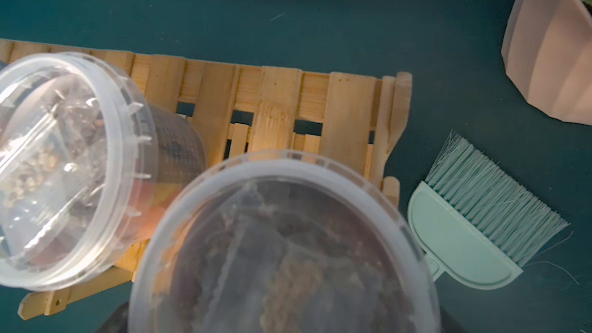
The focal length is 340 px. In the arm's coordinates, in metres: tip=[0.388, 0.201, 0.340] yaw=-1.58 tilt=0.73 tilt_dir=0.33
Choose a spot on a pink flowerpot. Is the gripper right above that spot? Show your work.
Pink flowerpot: at (563, 62)
Spot straight below the gripper: (351, 237)
Offset right in the image ~ 0.174 m
Offset up in the image ~ 0.134 m
Image right, in the arm's axes = (cos(yaw), sin(yaw)) = (cos(-1.58), sin(-1.58)) = (-0.009, -1.000)
Image up, in the arm's axes = (-sin(yaw), cos(yaw)) = (1.000, -0.009)
Move = offset right * image right + offset up * image up = 0.174 * (-0.009, -1.000) + 0.134 * (1.000, -0.009) = (0.132, -0.175) m
New position = tip + move = (0.388, 0.201) + (0.132, -0.175) = (0.520, 0.026) m
Distance to move = sqrt(0.132**2 + (-0.175)**2) = 0.219 m
Lined up (within 0.02 m)? 0.219 >= 0.02, so no
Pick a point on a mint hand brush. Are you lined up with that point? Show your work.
Mint hand brush: at (479, 226)
Spot straight below the gripper: (351, 237)
Offset right in the image ~ 0.134 m
Offset up in the image ~ 0.013 m
Image right, in the arm's axes = (cos(yaw), sin(yaw)) = (cos(-1.58), sin(-1.58)) = (-0.009, -1.000)
Image up, in the arm's axes = (-sin(yaw), cos(yaw)) = (1.000, -0.009)
Move = offset right * image right + offset up * image up = 0.134 * (-0.009, -1.000) + 0.013 * (1.000, -0.009) = (0.012, -0.134) m
New position = tip + move = (0.388, 0.201) + (0.012, -0.134) = (0.400, 0.067) m
Distance to move = sqrt(0.012**2 + (-0.134)**2) = 0.135 m
Lined up (within 0.02 m)? 0.135 >= 0.02, so no
